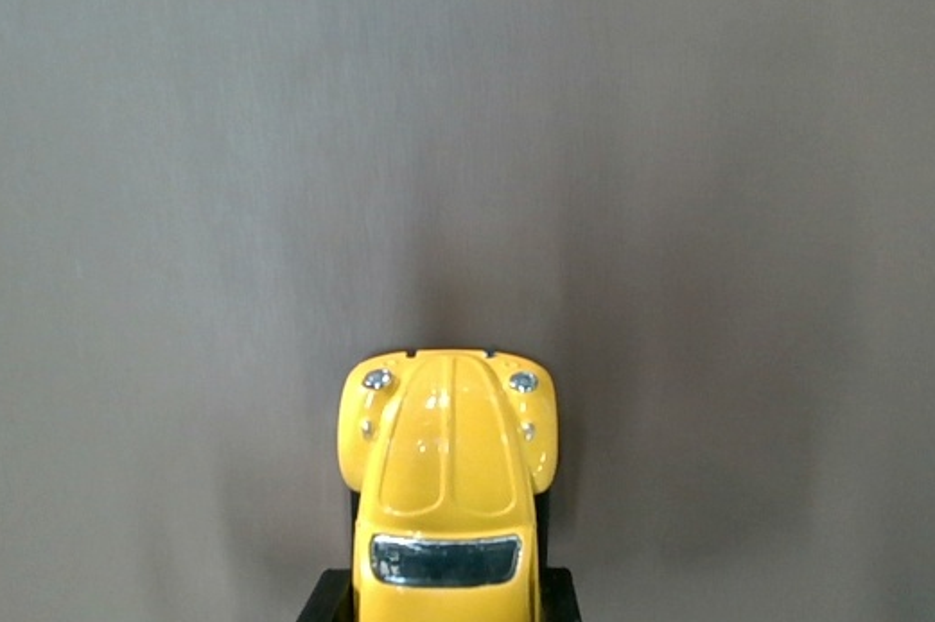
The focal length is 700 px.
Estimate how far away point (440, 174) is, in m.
0.15
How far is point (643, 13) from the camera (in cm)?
14.9
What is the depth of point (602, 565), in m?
0.17
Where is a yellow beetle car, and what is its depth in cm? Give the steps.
Pixel: (449, 432)
Edge pixels: (354, 557), (537, 557)
Size in pixels = 537 − 354 = 183 px
True size ≈ 3.6 cm
Depth = focal length × true size ÷ size in pixels = 700 × 3.6 ÷ 183 = 13.8 cm
